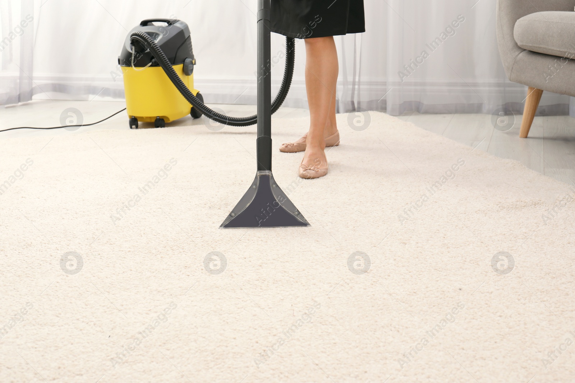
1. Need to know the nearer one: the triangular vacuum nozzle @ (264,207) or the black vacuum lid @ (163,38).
triangular vacuum nozzle
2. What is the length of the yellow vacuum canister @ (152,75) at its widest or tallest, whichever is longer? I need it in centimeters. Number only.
45
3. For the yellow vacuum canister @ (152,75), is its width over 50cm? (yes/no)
no
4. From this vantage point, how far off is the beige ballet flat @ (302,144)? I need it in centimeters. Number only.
261
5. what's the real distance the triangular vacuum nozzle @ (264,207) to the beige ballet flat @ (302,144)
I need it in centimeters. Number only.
69
